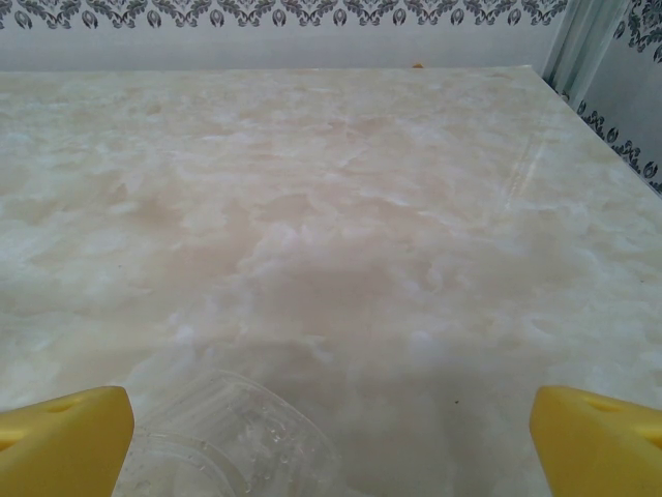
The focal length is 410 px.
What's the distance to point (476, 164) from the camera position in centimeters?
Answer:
29.8 cm
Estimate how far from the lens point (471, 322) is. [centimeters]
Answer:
20.1 cm
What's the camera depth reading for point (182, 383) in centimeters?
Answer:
17.6 cm
